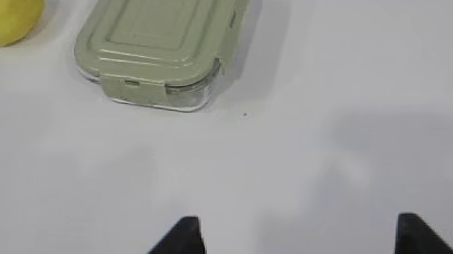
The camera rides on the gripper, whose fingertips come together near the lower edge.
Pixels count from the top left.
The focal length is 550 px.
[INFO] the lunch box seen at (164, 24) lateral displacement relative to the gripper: left by 9.0 cm
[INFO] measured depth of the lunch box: 40.1 cm
